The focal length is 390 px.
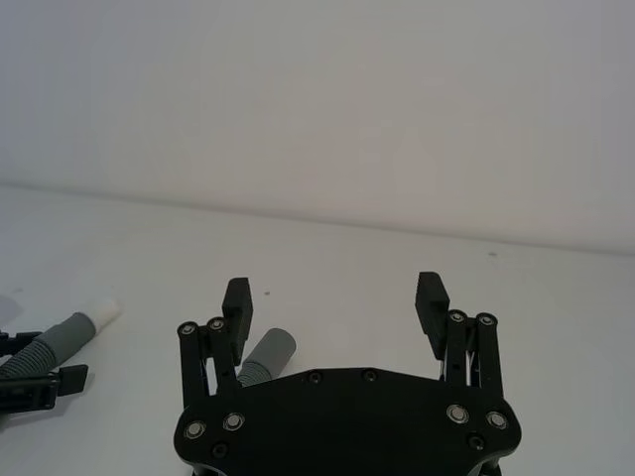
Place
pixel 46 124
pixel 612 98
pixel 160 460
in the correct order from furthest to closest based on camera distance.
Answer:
pixel 46 124, pixel 612 98, pixel 160 460

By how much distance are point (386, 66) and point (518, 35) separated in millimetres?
127

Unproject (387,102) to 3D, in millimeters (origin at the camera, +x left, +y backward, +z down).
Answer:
(-81, -435, -151)

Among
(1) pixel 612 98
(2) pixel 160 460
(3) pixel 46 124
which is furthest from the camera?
(3) pixel 46 124

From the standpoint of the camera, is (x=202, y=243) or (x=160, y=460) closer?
(x=160, y=460)

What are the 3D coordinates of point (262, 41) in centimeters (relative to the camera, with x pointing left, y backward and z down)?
(5.7, -42.4, -21.6)

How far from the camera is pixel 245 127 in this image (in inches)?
19.23

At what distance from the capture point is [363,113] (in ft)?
1.47

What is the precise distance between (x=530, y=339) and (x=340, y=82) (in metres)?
0.32

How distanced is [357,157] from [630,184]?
1.006ft

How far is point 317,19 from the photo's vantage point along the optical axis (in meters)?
0.40

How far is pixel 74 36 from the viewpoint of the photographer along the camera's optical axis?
463mm

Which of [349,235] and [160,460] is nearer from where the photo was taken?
[160,460]

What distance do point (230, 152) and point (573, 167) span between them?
41.0cm

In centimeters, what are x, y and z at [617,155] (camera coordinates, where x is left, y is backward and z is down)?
(-32.5, -41.6, -8.9)

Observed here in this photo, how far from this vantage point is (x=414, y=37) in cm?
39.2

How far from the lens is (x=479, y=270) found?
41.0cm

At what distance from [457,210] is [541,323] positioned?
0.18m

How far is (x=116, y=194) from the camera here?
58.3cm

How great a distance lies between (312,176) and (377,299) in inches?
8.01

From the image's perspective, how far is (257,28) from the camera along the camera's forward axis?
0.42 m

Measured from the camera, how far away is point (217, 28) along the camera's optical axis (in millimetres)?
427
